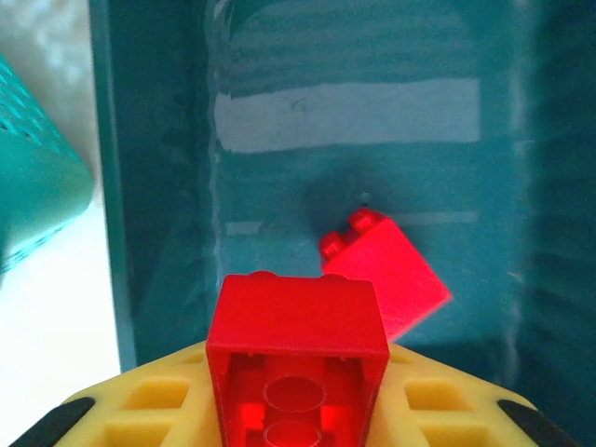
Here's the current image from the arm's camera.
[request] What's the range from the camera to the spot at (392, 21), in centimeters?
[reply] 15.3 centimeters
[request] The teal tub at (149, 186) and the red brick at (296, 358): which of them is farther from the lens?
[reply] the teal tub
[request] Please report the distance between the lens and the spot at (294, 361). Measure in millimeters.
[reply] 65 millimeters
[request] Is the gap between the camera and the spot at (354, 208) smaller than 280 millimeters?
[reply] yes
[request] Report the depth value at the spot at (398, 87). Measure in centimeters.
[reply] 15.7 centimeters
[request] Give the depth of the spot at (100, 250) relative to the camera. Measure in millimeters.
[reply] 177 millimeters
